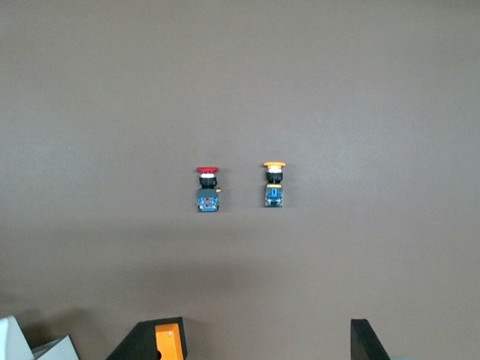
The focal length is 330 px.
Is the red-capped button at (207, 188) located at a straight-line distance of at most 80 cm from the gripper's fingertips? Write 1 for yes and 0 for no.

1

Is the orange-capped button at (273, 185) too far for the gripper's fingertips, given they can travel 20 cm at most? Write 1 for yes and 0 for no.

1

